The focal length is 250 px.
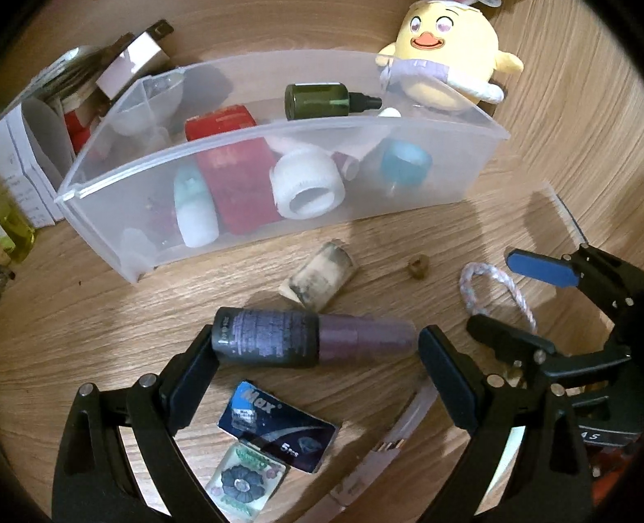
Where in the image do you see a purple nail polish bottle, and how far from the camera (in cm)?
[310,340], 9.5 cm

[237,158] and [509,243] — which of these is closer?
[237,158]

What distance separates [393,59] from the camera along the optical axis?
193 mm

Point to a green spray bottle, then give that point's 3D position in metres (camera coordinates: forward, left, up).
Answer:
(322, 101), at (0.187, -0.001, 0.138)

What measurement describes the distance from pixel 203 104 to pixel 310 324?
0.216 m

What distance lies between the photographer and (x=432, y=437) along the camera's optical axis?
9.4 centimetres

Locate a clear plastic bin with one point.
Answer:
(445, 174)

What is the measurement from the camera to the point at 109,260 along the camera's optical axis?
100mm

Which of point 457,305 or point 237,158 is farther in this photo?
point 457,305

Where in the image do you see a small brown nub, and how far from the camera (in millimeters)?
[417,271], 142 millimeters

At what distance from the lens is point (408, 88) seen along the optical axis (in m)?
0.196

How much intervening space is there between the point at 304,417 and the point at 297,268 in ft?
0.260

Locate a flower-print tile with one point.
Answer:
(244, 481)

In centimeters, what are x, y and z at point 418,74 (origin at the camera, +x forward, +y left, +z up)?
(17.4, -8.9, 17.4)

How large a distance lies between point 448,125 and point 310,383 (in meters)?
0.146

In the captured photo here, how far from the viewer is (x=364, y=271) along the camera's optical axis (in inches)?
5.59

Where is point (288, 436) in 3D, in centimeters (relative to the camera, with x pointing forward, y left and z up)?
(8.7, 1.4, -7.4)

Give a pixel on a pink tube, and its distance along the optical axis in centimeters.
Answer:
(388,449), 8.4 centimeters

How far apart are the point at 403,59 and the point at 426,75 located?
9.6 cm

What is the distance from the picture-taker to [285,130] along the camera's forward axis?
0.280 ft

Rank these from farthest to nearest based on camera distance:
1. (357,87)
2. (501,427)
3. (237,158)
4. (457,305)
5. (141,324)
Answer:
1. (357,87)
2. (457,305)
3. (141,324)
4. (237,158)
5. (501,427)

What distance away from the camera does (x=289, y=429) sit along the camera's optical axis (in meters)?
0.089

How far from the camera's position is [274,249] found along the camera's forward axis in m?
0.145
